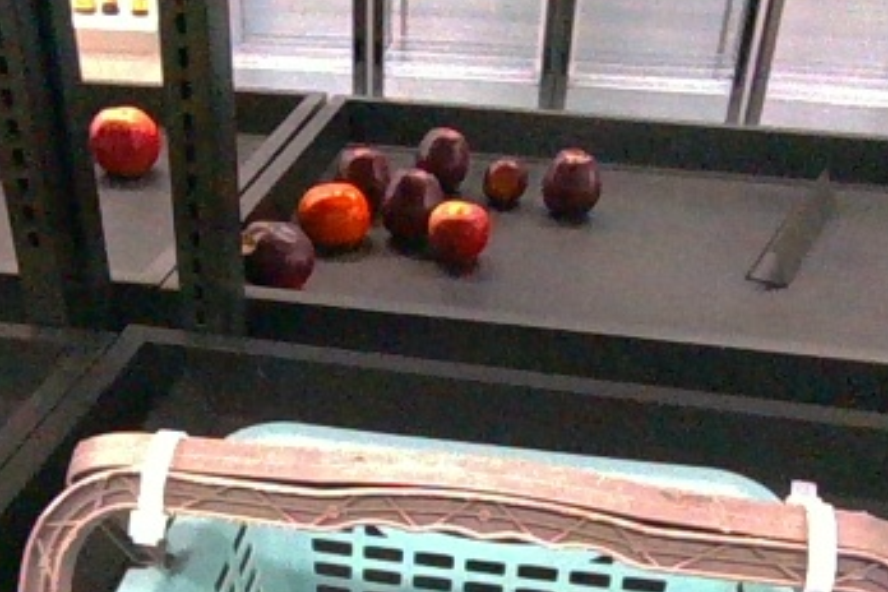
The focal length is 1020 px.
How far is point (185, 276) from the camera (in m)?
0.904
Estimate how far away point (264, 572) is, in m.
0.554
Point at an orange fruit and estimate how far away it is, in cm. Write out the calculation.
Pixel: (333, 213)
Opposite edges: (297, 215), (368, 215)
Apparent span = 368 - 297 = 71 px
Actual span ~ 8.9 cm
Depth = focal length * actual span / apparent span = 1020 * 8.9 / 71 = 127.9 cm
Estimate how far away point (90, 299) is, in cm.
96.1
